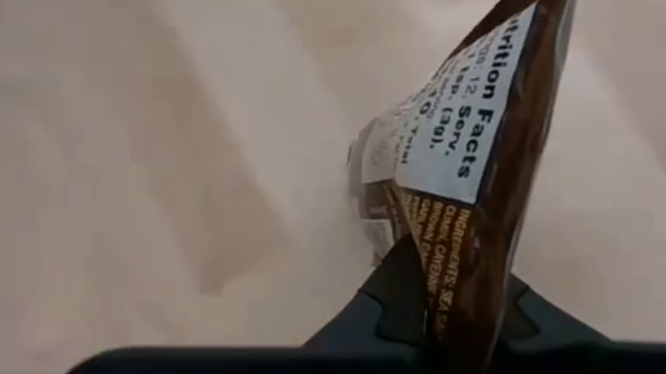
Q1. Give me the depth of the spot at pixel (565, 132). (Unit: millimetres)
A1. 168mm

Q2. What distance separates the spot at pixel (336, 43) from the camera, in millimetres?
A2. 195mm

Q3. Say whether the spot at pixel (389, 74) is located less than 400mm from the camera that shot this. Answer yes or no.
A3. yes

Q4. The spot at pixel (658, 327) — depth, in millimetres?
A4. 158mm

Q5. Work out how far the spot at pixel (66, 0) is from the camera's viewpoint. (Unit: millimetres)
A5. 234mm

